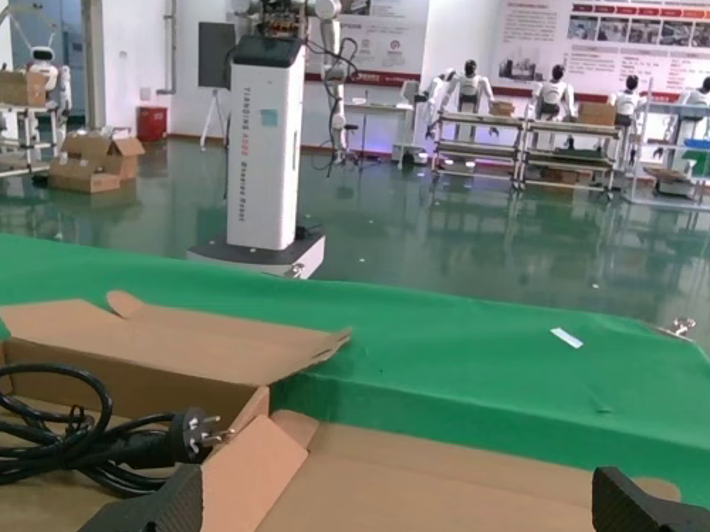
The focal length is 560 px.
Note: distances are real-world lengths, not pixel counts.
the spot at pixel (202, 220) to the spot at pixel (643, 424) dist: 151 in
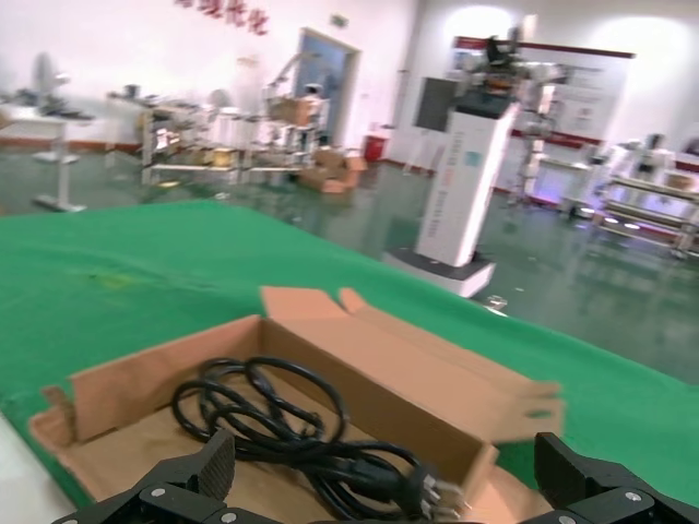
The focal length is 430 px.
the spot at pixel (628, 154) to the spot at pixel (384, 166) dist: 126 in
